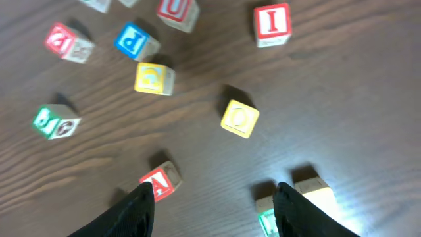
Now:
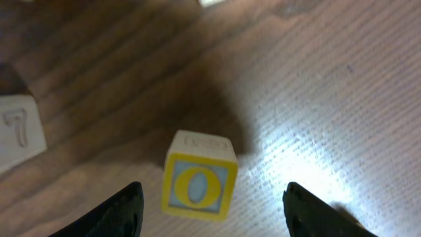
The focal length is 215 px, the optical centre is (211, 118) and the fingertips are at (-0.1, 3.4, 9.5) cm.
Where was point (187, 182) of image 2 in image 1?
[235, 114]
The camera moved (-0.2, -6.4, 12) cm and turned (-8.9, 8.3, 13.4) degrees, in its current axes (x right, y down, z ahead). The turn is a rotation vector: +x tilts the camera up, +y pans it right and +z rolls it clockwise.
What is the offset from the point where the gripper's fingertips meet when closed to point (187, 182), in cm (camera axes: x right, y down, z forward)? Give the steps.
Match in image 1: (235, 114)
Lens distortion: small
With the camera's turn undone = (235, 114) rotated by (8.9, -8.3, -13.4) degrees = (199, 79)
Disparity in y = 79 − 182 = -103 px
Pixels from centre = 79 − 118 = -39 px
Depth = (focal length × move down − pixels from centre × move ahead) / disparity = (215 × (-6.4) − (-39) × 12) / (-103) = (-1376 − (-468)) / (-103) = -908 / (-103) = 8.8 cm
Right of the camera = (x − centre x) × depth / focal length = (187 − 211) × 8.8 / 215 = -1.0 cm
Down from the camera = (y − centre y) × depth / focal length = (182 − 118) × 8.8 / 215 = 2.6 cm
Offset = (right, down, depth) − fingertips = (-1.0, 2.6, 8.8) − (-0.1, 3.4, 9.5) = (-0.9, -0.8, -0.7) cm
Between the fingers? yes
